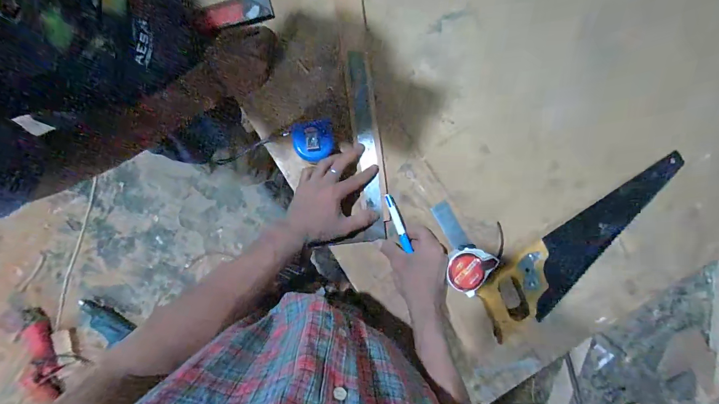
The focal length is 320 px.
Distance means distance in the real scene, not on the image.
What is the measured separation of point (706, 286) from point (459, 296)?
4.891 ft

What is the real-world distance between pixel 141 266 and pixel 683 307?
2236mm

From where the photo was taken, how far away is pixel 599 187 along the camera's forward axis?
518 millimetres

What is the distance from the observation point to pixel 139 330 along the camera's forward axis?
1.33m

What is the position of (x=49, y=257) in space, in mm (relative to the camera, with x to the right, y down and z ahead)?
(-1285, 231, 1340)

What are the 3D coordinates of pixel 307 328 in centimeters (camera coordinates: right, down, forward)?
(-4.8, 11.8, 30.3)

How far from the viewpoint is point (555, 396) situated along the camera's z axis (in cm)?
129.7

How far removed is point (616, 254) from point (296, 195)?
533 mm

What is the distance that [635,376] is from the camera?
4.220 ft

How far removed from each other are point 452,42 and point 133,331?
157.3 cm

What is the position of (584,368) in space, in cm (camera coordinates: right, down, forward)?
(91.3, 67.6, 131.2)

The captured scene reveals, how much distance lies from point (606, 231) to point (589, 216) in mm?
34

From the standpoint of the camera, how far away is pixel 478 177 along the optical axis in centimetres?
53.5

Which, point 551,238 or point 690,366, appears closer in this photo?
point 551,238

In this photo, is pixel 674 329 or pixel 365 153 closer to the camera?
pixel 365 153

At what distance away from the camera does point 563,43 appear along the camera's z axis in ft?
1.81

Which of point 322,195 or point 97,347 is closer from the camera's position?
point 322,195

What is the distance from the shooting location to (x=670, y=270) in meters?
0.53

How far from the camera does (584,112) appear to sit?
52.9cm

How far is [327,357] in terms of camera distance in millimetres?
275

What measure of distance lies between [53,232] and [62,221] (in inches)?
2.30
